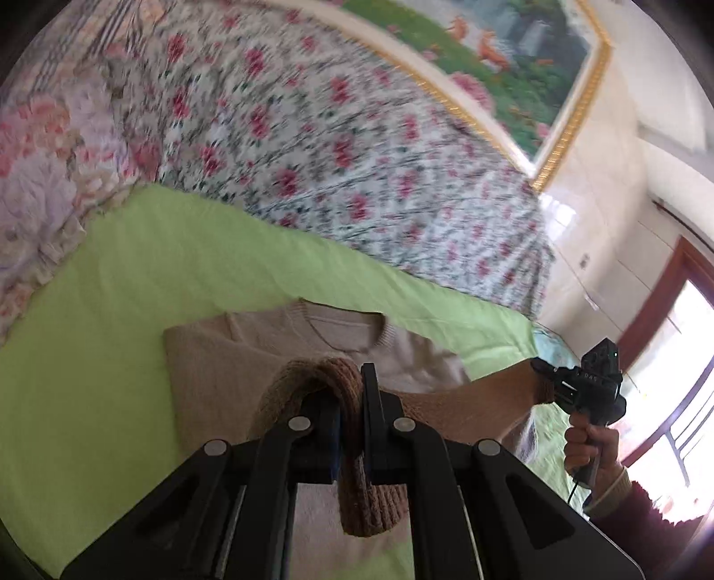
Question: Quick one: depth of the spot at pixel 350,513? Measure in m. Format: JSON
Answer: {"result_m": 0.083}

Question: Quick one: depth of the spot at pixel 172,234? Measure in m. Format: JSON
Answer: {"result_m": 0.357}

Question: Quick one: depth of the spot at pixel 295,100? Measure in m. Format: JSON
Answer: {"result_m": 0.407}

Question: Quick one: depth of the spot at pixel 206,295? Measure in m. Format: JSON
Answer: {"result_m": 0.334}

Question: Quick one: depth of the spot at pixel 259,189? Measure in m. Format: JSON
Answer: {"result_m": 0.491}

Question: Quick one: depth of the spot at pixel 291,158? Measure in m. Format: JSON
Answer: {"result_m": 0.470}

